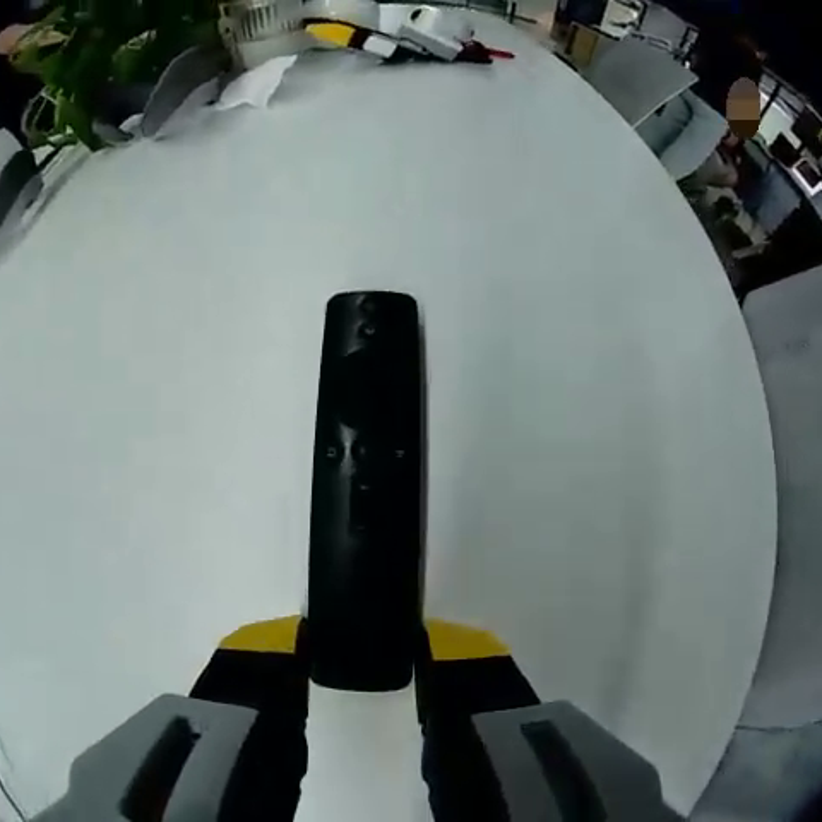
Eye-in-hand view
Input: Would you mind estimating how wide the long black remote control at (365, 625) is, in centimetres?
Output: 3.7 centimetres
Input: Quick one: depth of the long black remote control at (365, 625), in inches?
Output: 4.1 inches
